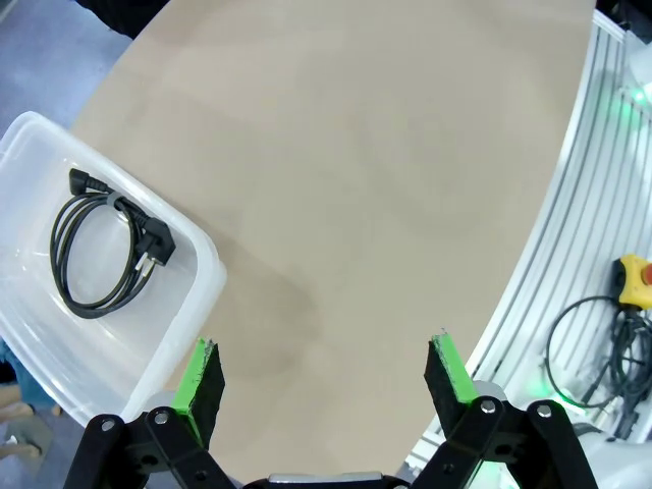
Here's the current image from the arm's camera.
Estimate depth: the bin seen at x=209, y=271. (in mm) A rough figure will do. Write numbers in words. Two hundred seventy-four millimetres.
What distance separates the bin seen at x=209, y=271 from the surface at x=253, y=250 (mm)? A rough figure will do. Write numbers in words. One hundred twelve millimetres.
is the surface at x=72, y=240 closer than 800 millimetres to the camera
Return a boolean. True
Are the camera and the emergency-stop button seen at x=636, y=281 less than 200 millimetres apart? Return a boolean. False
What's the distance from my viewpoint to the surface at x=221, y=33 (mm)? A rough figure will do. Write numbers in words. Four hundred twenty-eight millimetres.
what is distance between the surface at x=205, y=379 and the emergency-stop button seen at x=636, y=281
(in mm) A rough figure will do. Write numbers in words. Six hundred twenty-eight millimetres.
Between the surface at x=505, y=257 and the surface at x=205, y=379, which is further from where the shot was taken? The surface at x=505, y=257.
